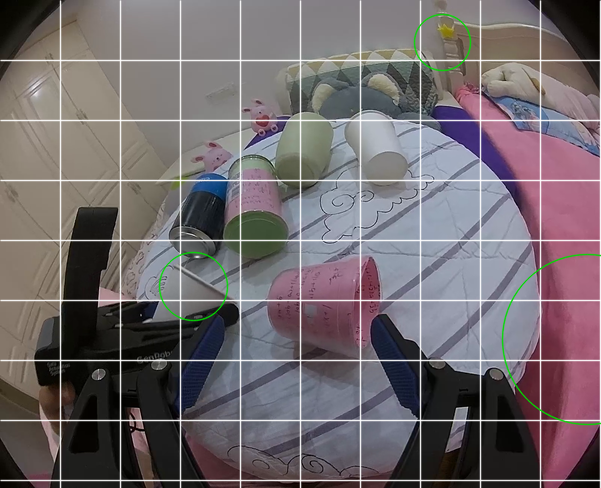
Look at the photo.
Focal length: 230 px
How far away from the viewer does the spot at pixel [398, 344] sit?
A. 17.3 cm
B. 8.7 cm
B
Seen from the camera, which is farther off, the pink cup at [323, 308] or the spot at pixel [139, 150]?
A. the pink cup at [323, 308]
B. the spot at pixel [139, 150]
B
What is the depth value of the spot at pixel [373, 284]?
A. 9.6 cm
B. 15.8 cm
B
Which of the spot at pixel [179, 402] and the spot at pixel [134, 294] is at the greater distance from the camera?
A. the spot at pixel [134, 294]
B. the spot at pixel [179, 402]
A
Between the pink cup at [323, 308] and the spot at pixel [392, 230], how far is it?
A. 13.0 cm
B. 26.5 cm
A
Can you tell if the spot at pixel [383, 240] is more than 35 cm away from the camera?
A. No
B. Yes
A
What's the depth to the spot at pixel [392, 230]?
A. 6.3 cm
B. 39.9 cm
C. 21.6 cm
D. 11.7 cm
C
